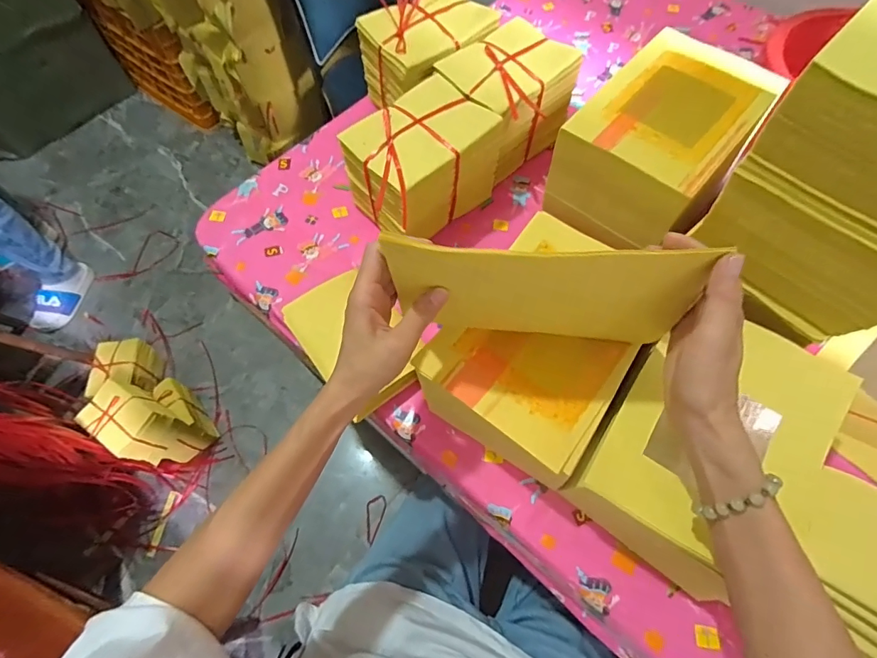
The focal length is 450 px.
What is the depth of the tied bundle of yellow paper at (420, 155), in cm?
58.1
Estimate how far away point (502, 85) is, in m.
0.573
